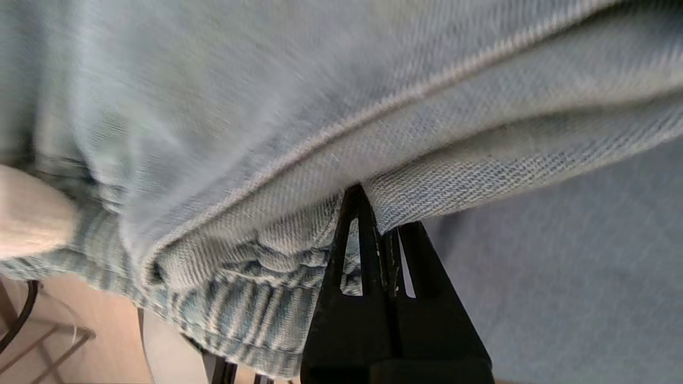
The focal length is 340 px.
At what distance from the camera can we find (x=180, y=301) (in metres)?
0.13

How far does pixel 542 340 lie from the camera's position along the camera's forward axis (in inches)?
6.47

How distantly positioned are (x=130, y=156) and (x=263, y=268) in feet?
0.19

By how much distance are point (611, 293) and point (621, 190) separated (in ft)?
0.16

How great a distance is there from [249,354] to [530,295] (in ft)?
0.42

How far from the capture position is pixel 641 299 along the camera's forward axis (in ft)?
0.47

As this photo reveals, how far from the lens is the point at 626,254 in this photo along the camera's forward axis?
13.9 centimetres

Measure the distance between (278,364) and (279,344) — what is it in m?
0.01

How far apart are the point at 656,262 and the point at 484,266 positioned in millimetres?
65

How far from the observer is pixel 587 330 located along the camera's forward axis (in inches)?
6.16

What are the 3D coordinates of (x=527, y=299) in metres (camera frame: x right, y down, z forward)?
(0.086, 0.049, 0.159)

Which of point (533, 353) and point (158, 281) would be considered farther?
point (533, 353)

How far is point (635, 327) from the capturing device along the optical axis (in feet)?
0.49

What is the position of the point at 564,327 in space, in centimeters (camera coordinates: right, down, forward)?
(10.3, 6.3, 15.9)

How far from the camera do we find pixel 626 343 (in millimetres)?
154

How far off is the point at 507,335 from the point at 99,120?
0.643 feet

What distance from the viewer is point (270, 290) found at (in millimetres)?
132

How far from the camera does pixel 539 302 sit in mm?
158

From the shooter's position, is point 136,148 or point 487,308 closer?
point 136,148

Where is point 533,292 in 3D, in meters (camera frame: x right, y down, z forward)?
(0.088, 0.045, 0.157)

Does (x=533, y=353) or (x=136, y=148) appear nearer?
(x=136, y=148)
